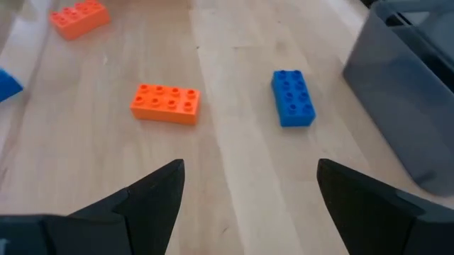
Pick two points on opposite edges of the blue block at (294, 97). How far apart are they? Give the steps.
Actual size ≈ 3.5 cm
Endpoints: (275, 102), (309, 94)
Size in pixels = √((309 - 275)² + (102 - 94)²) = 35 px
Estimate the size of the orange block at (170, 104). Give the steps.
Actual size ≈ 6.4 cm
Endpoints: (132, 100), (199, 107)
Size in pixels = √((199 - 132)² + (107 - 100)²) = 67 px
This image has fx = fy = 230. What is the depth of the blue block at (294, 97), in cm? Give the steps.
Distance from the camera = focal length · actual size / size in pixels = 230 · 3.5 / 35 = 23.0 cm
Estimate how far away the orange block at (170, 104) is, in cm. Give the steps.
Distance from the camera = focal length · actual size / size in pixels = 230 · 6.4 / 67 = 22.0 cm
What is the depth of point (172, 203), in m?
0.090
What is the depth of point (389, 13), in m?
0.241
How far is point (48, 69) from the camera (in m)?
0.266
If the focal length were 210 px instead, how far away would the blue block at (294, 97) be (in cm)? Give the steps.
Distance from the camera = focal length · actual size / size in pixels = 210 · 3.5 / 35 = 21.0 cm
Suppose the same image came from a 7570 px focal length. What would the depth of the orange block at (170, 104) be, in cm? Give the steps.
Distance from the camera = focal length · actual size / size in pixels = 7570 · 6.4 / 67 = 723.1 cm
